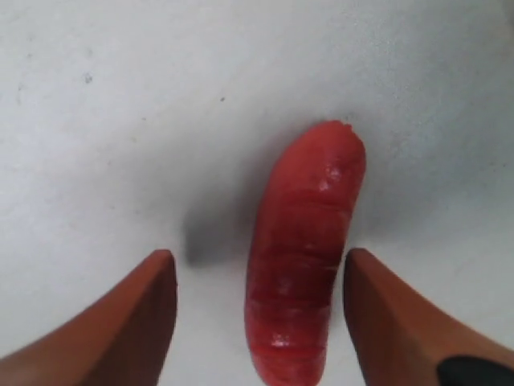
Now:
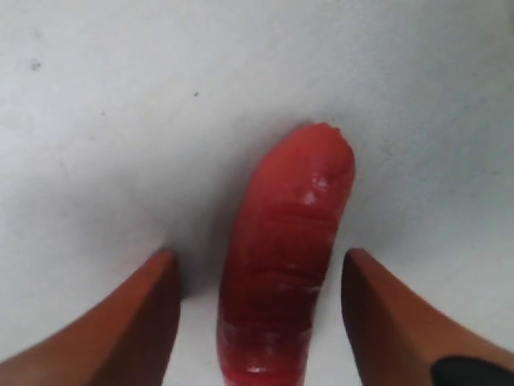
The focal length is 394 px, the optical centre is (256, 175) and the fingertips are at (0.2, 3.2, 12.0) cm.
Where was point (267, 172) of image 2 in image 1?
[286, 163]
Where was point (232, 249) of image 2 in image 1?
[257, 231]
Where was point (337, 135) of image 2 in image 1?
[349, 131]
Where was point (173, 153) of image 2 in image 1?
[202, 150]
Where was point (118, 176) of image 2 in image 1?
[155, 172]
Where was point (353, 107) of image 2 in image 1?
[363, 105]
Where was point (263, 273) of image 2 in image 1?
[285, 253]
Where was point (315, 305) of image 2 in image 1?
[332, 284]
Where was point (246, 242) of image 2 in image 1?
[269, 225]
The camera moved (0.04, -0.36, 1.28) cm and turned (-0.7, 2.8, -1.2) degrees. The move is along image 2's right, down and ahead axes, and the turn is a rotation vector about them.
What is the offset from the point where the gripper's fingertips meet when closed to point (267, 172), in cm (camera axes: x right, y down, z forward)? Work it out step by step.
In image 1: (286, 163)
Lens distortion: small, but the shift is too small to rely on once the turn is undone
Estimated depth ~ 10.1 cm
Right of the camera = (x - centre x) * depth / focal length = (267 - 256) * 10.1 / 394 = 0.3 cm
Down from the camera = (y - centre y) * depth / focal length = (172 - 175) * 10.1 / 394 = -0.1 cm
From the fingertips = (right, down, depth) - fingertips = (0.3, -0.1, 10.1) - (0.2, 3.2, 12.0) = (0.1, -3.3, -1.9) cm
Between the fingers? no
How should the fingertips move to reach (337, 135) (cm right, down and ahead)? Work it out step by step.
In image 1: (349, 131)
Lens distortion: small
With the camera's turn undone = (349, 131) rotated by (0.7, -2.8, 1.2) degrees = (330, 128)
Shift in x = 330 - 337 = -7 px, too small to triangulate
Estimated depth ~ 10.1 cm
Right of the camera = (x - centre x) * depth / focal length = (337 - 256) * 10.1 / 394 = 2.1 cm
Down from the camera = (y - centre y) * depth / focal length = (135 - 175) * 10.1 / 394 = -1.0 cm
From the fingertips = (right, down, depth) - fingertips = (2.1, -1.0, 10.1) - (0.2, 3.2, 12.0) = (1.9, -4.2, -1.9) cm
Between the fingers? no
